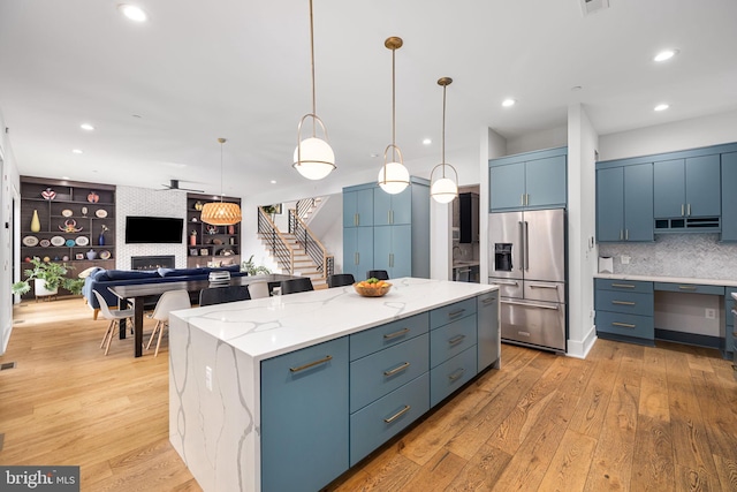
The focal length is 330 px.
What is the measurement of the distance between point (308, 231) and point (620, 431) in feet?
28.5

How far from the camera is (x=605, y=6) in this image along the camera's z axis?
2.08m

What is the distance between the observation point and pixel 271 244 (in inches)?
389

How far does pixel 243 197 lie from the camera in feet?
35.4

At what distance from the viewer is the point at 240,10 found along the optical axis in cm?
212

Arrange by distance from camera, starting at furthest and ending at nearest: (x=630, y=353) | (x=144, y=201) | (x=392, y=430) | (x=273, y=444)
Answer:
(x=144, y=201)
(x=630, y=353)
(x=392, y=430)
(x=273, y=444)

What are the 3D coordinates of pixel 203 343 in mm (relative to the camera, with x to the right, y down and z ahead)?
(-816, 484, 1613)

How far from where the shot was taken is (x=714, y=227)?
12.1ft

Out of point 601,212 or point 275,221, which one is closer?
point 601,212

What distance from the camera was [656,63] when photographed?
2.75m

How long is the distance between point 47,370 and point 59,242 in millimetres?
6386

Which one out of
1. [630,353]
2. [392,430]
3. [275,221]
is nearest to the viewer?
[392,430]

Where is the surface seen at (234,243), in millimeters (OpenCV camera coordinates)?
(-4455, -76, 10844)

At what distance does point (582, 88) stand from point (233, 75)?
3334mm

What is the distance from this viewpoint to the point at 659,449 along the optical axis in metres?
2.00

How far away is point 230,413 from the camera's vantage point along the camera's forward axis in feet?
4.64

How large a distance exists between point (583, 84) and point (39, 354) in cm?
647

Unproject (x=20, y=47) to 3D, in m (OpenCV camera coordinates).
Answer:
(-2.64, -1.50, 2.47)

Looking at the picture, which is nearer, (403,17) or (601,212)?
(403,17)

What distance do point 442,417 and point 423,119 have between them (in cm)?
325

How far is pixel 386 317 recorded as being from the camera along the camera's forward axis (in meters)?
1.91

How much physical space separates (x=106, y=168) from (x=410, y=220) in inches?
246

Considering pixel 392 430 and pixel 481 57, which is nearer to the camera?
pixel 392 430
